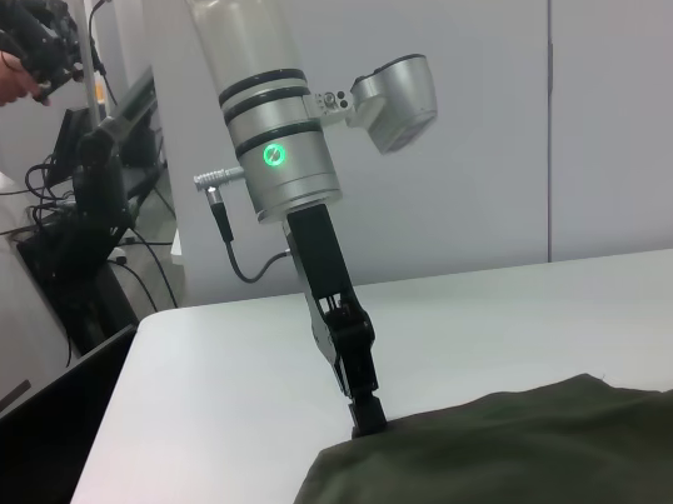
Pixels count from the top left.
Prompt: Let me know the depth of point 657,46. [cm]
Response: Roughly 78.6 centimetres from the viewpoint.

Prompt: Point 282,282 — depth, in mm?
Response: Maybe 820 millimetres.

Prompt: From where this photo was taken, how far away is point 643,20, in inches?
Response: Somewhere near 30.6 inches.

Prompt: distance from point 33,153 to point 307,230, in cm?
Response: About 205.6 centimetres, straight-line.

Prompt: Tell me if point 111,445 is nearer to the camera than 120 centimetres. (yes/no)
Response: Yes.

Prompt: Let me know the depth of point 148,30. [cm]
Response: Roughly 73.7 centimetres from the viewpoint.

